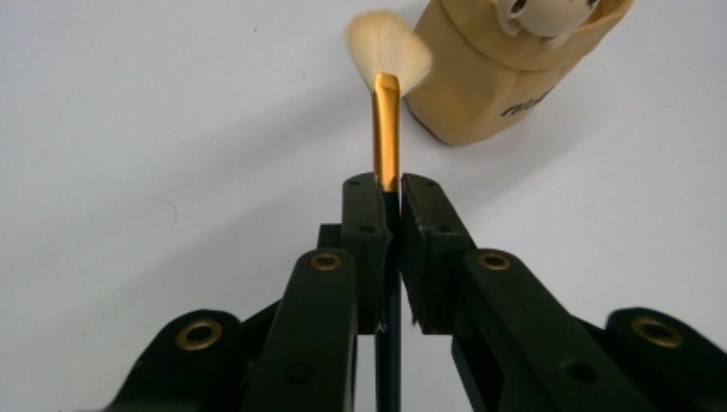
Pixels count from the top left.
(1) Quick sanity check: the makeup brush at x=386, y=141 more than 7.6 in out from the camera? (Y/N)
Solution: N
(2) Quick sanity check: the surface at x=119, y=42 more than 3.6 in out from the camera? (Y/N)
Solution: Y
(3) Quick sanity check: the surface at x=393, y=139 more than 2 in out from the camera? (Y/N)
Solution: Y
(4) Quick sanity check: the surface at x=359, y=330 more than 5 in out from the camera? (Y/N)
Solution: N
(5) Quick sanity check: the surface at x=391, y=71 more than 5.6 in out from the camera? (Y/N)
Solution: N
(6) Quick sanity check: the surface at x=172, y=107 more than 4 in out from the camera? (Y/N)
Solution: Y
